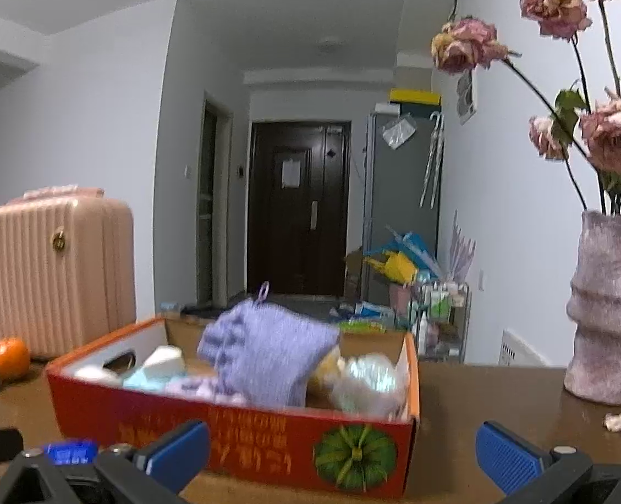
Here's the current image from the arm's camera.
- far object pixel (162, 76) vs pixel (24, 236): Pixel (162, 76).
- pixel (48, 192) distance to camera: 2 feet.
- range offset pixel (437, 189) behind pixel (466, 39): 9 feet.
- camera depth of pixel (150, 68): 9 feet.
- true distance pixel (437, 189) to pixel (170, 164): 6 feet.
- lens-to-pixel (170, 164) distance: 10 feet.
